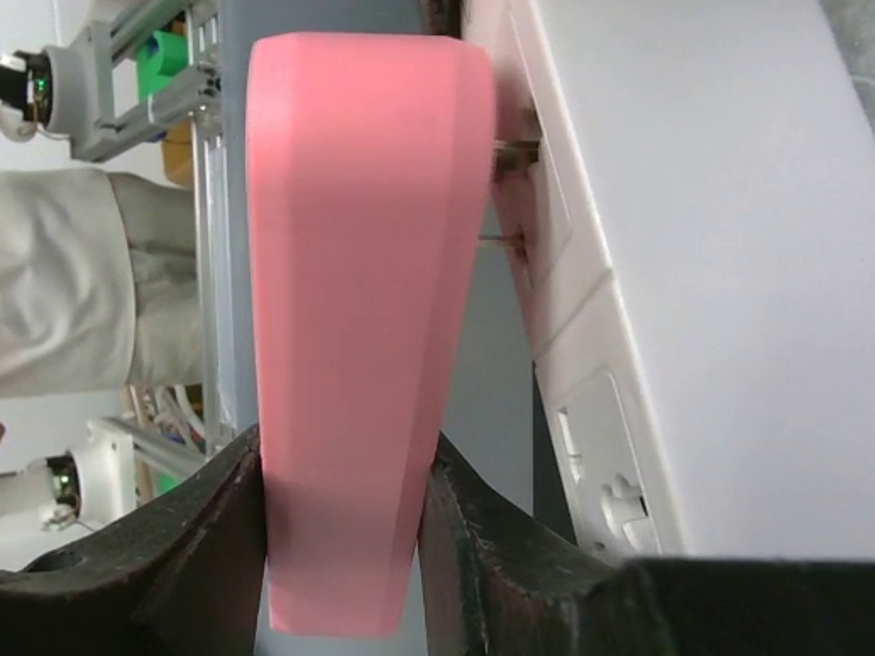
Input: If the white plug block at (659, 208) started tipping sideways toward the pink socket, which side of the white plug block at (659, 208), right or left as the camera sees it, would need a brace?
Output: left
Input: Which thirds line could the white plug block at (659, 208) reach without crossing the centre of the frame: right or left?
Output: right
